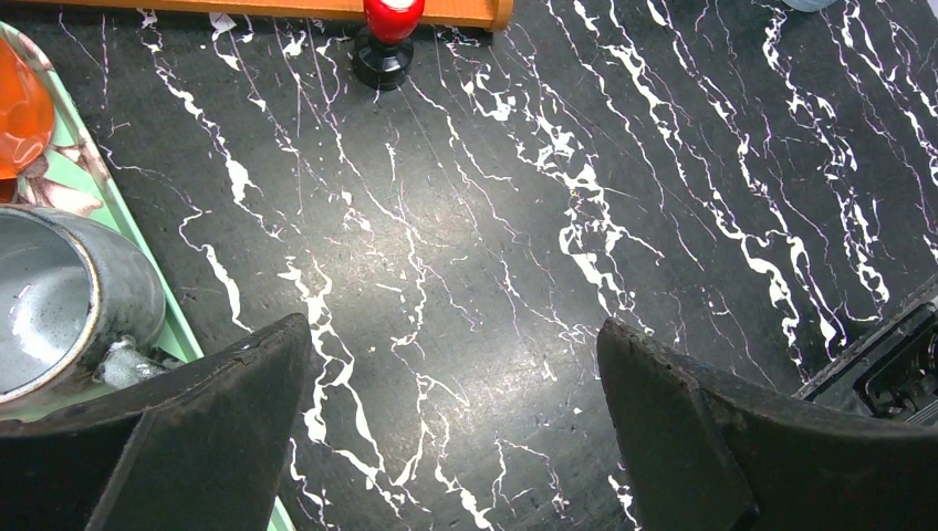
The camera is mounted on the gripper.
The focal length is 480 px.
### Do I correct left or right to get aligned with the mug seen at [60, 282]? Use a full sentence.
The side of the gripper that the mug seen at [60, 282] is on is the left.

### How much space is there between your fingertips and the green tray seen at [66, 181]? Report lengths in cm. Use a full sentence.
Measured at the fingertips, my distance to the green tray seen at [66, 181] is 26.5 cm.

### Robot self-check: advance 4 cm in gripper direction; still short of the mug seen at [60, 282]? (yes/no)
yes

